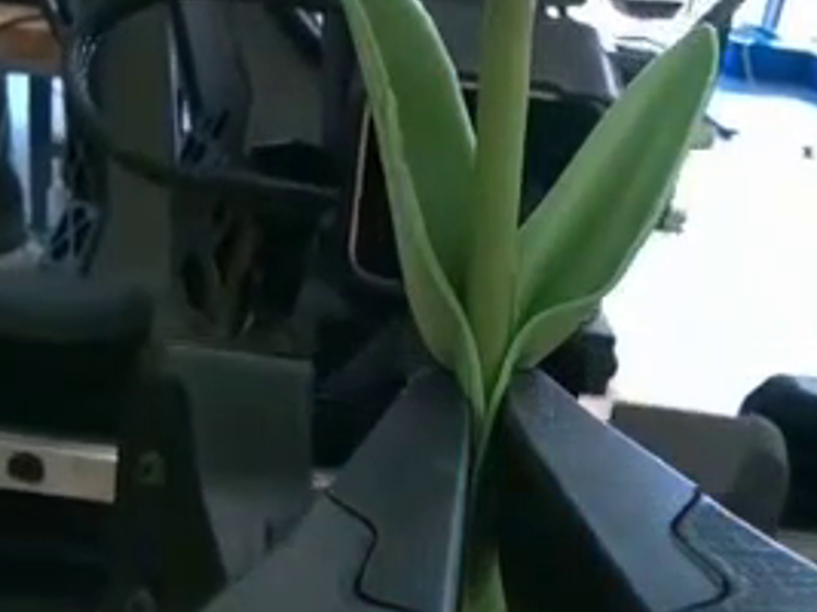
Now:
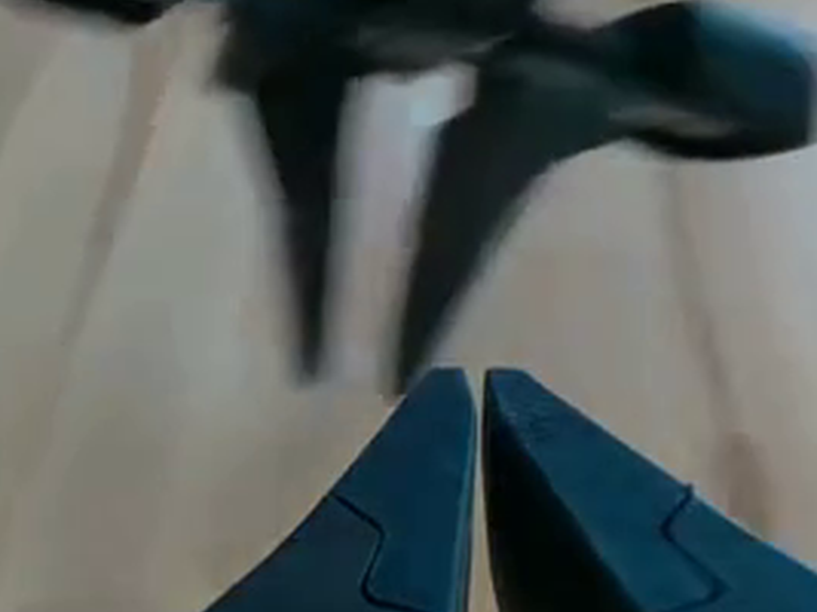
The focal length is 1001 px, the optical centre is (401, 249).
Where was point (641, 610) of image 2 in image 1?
on the gripper
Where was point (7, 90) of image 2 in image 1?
out of view
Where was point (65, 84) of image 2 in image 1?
out of view
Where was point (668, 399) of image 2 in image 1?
out of view
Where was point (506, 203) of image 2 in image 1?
out of view
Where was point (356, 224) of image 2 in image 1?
out of view
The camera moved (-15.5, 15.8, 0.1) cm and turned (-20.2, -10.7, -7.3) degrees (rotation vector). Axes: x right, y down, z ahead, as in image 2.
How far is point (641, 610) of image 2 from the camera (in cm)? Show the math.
Match in image 1: it moves with the camera, so can't triangulate
Depth by eye ≈ 6.1 cm
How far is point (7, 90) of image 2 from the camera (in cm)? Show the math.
Match in image 1: out of view, so can't triangulate
Depth by eye ≈ 34.9 cm
